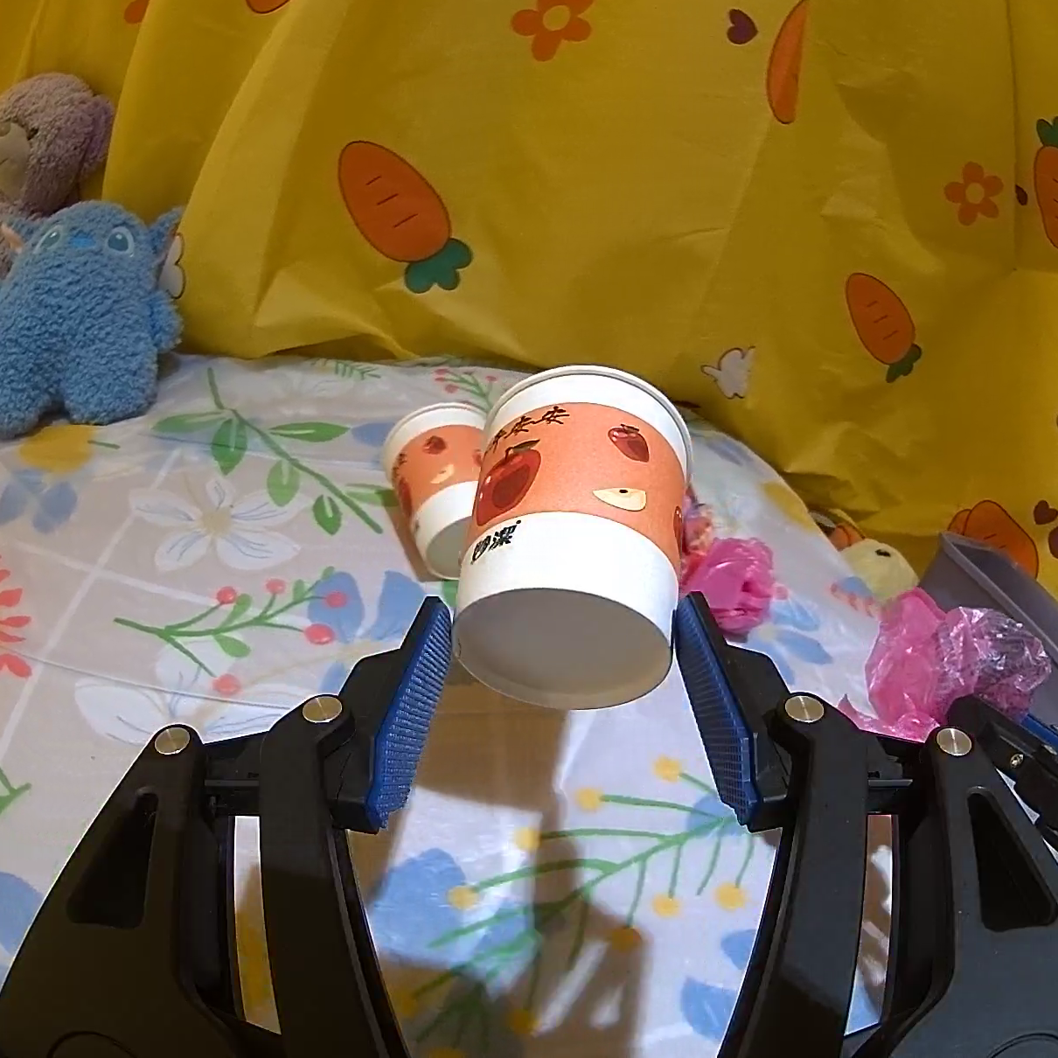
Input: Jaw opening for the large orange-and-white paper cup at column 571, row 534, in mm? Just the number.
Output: 53
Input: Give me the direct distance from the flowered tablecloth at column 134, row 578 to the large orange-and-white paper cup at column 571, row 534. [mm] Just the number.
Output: 233
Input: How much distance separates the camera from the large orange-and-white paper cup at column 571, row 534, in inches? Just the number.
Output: 4.4
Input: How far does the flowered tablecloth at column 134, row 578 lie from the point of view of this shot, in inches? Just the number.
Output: 7.8
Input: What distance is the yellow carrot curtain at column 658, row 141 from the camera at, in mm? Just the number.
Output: 359
